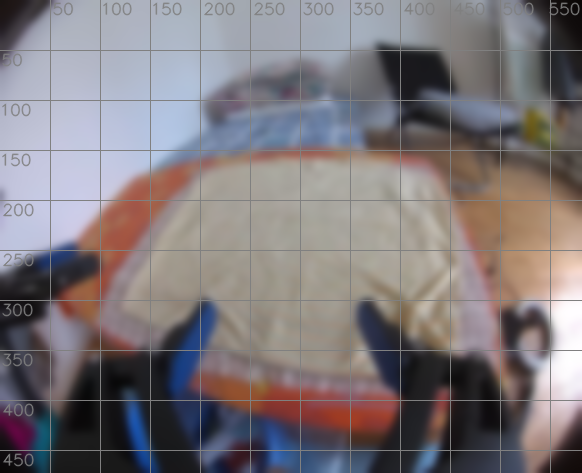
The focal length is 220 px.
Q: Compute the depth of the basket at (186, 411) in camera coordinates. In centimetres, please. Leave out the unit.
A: 32.4
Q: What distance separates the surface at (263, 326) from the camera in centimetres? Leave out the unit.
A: 25.2
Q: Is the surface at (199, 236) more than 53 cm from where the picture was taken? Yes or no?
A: no
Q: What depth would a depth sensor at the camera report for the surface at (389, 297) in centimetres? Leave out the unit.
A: 24.8
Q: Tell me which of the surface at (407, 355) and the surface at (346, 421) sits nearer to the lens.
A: surface at (407, 355)
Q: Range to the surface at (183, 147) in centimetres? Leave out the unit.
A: 107.4
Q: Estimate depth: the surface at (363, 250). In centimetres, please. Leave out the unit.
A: 31.0
